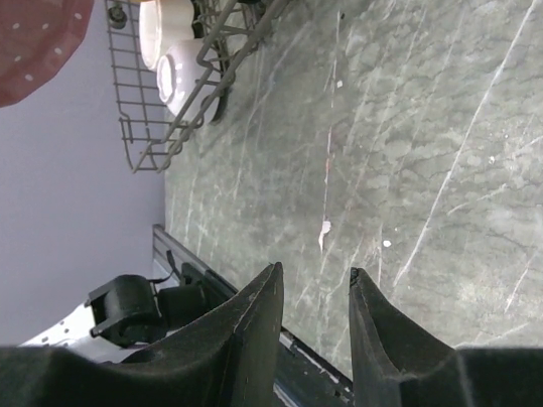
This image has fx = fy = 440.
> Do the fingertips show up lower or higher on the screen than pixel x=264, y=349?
higher
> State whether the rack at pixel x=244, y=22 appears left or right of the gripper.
left
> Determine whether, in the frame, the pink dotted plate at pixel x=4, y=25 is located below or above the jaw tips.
above
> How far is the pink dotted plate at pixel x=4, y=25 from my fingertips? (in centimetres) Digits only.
43.3
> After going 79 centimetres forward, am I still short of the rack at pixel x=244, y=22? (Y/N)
N
